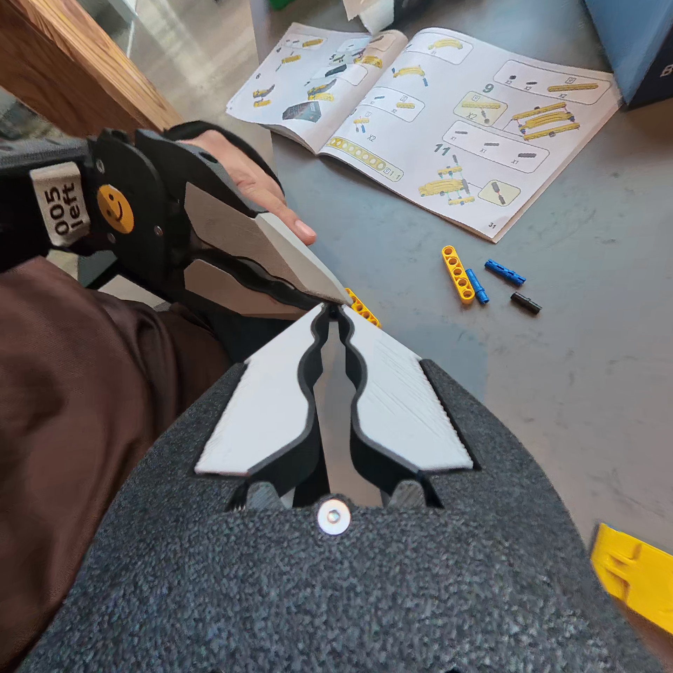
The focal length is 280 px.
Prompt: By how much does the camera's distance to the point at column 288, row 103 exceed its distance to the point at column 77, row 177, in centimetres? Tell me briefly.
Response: Just about 13.7 cm.

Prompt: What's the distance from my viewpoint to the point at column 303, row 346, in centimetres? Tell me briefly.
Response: I'd estimate 10.3 cm.

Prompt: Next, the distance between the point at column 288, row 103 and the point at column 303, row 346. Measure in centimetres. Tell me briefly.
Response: Close to 30.7 cm.

